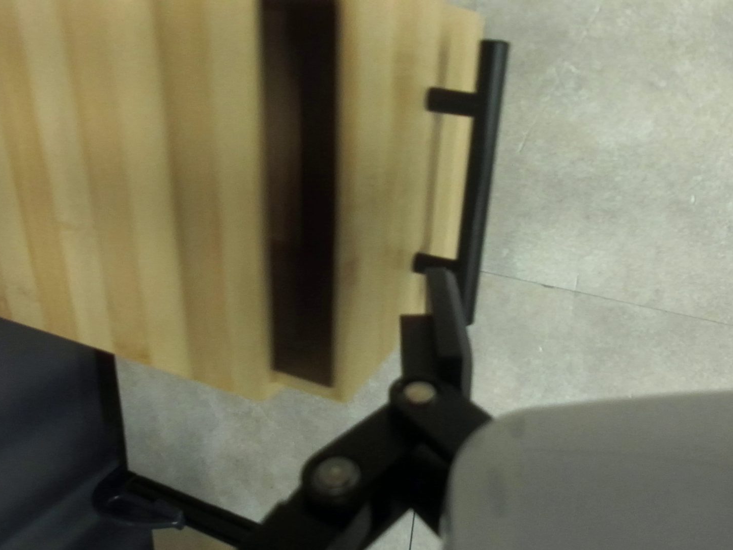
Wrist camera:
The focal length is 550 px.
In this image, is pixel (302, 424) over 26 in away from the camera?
no
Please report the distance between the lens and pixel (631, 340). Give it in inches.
Roughly 12.3 in.
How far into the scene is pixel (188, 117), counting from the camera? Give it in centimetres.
About 19.5 cm from the camera.
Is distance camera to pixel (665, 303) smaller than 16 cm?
no
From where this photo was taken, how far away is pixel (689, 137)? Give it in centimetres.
Roughly 26.5 cm.
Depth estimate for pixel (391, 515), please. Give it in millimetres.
107 mm or so.
